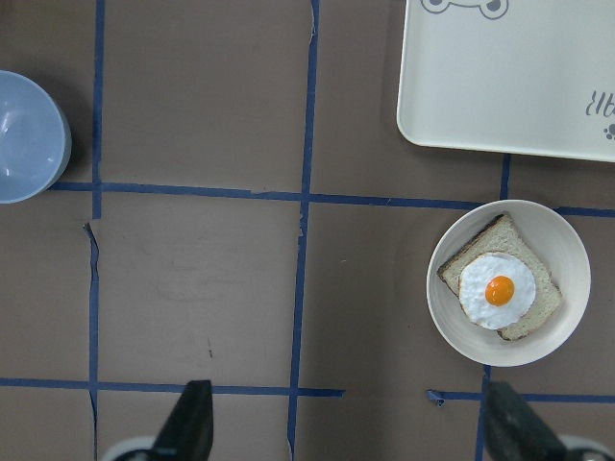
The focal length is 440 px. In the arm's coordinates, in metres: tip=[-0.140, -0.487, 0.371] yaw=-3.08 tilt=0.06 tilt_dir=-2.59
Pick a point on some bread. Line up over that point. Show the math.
Bread: at (501, 235)
Going straight down, the gripper lands at: (305, 255)
Offset right in the picture ≈ 0.231 m
Offset up in the picture ≈ 0.023 m
Picture right, in the arm's axes = (cos(yaw), sin(yaw)) = (cos(-3.08), sin(-3.08)) = (-0.998, -0.062)
Picture up, in the arm's axes = (-sin(yaw), cos(yaw)) = (0.062, -0.998)
Move = offset right · picture right + offset up · picture up = 0.231 · (-0.998, -0.062) + 0.023 · (0.062, -0.998) = (-0.229, -0.037) m
New position = tip + move = (-0.140, -0.487) + (-0.229, -0.037) = (-0.369, -0.524) m
Length of the move = √((-0.229)² + (-0.037)²) = 0.232 m
Lined up to begin with (within 0.02 m)? 0.232 ≥ 0.02, so no
